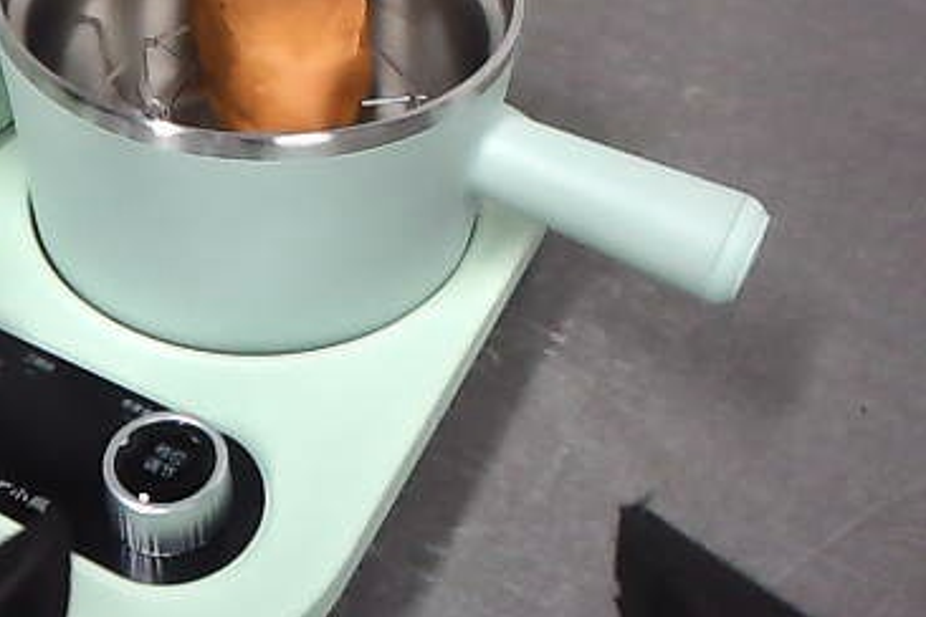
tool tip to the potato @ 277,24	0.23 meters
